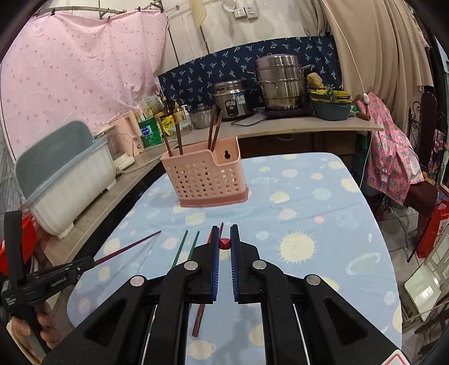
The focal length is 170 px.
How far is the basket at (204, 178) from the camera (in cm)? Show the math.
Actual size ≈ 16.1 cm
Edge pixels: (197, 143), (211, 206)
Size in the image = sqrt((211 - 197)^2 + (206 - 143)^2) = 65 px
Distance = focal length * actual size / size in the image = 170 * 16.1 / 65 = 42.1 cm
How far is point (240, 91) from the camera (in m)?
0.943
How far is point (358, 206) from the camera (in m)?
0.294
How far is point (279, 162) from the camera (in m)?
0.534
